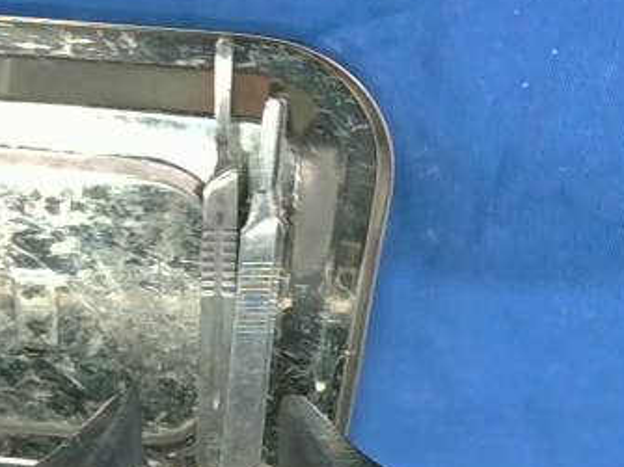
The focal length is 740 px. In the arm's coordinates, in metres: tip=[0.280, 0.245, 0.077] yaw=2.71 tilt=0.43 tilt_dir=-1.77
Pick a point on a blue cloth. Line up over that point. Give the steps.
Blue cloth: pixel (567, 36)
Spot straight below the gripper: (235, 294)
Offset right in the image ≈ 0.074 m
Offset up in the image ≈ 0.068 m
Image right, in the arm's axes = (cos(yaw), sin(yaw)) = (cos(2.71), sin(2.71)) = (-0.908, 0.418)
Image up, in the arm's axes = (-sin(yaw), cos(yaw)) = (-0.418, -0.908)
Move = offset right × image right + offset up × image up = 0.074 × (-0.908, 0.418) + 0.068 × (-0.418, -0.908) = (-0.096, -0.031) m
Target = tip + move = (0.280, 0.245) + (-0.096, -0.031) = (0.184, 0.214) m
Distance to move = √((-0.096)² + (-0.031)²) = 0.101 m
Already lined up (within 0.02 m)? 0.101 ≥ 0.02, so no
